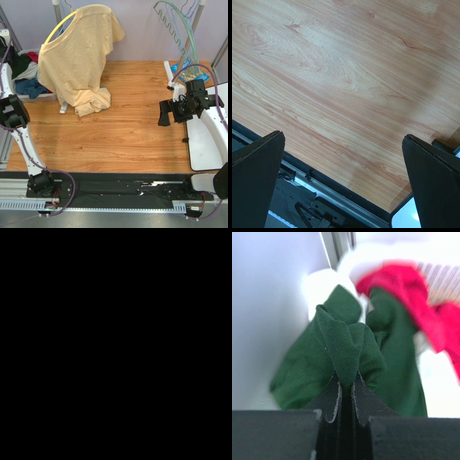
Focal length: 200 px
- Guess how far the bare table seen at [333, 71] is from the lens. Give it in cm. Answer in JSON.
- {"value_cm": 29.4}
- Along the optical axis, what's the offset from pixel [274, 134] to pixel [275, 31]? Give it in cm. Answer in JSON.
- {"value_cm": 16.3}
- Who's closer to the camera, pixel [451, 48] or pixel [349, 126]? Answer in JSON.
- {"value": "pixel [451, 48]"}
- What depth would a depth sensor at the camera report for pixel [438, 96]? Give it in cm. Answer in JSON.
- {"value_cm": 26.6}
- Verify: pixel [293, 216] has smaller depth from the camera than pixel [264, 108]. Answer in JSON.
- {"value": false}
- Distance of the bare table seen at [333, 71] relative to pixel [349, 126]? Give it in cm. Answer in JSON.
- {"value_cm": 8.6}
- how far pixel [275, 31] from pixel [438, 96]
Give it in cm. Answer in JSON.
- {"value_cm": 24.6}
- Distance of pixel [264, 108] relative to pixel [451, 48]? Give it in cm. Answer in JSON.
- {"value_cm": 29.6}
